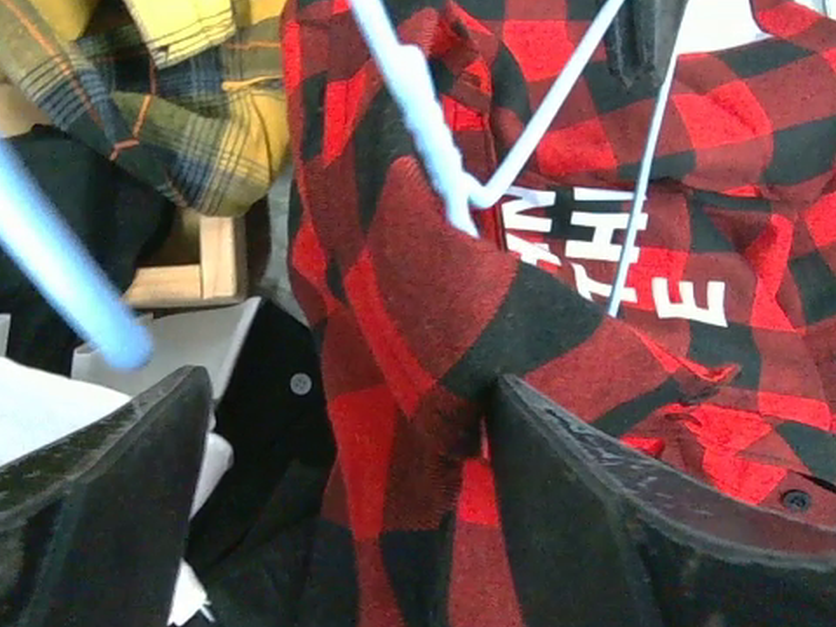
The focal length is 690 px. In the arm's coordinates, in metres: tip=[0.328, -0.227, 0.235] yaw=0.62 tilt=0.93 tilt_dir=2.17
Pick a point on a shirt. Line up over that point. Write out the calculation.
Shirt: at (422, 310)
Spot straight below the gripper: (353, 364)
Offset right in the image ~ 0.012 m
Offset up in the image ~ 0.017 m
Image right, in the arm's axes = (cos(yaw), sin(yaw)) = (cos(0.62), sin(0.62)) = (0.814, 0.581)
Image up, in the arm's axes = (-sin(yaw), cos(yaw)) = (-0.581, 0.814)
Move = offset right * image right + offset up * image up = 0.012 * (0.814, 0.581) + 0.017 * (-0.581, 0.814) = (0.000, 0.021) m
Goal = tip + move = (0.328, -0.227) + (0.000, 0.021) = (0.328, -0.206) m
Length of the move = sqrt(0.000**2 + 0.021**2) = 0.021 m
Lined up already (within 0.02 m)? 0.021 >= 0.02, so no
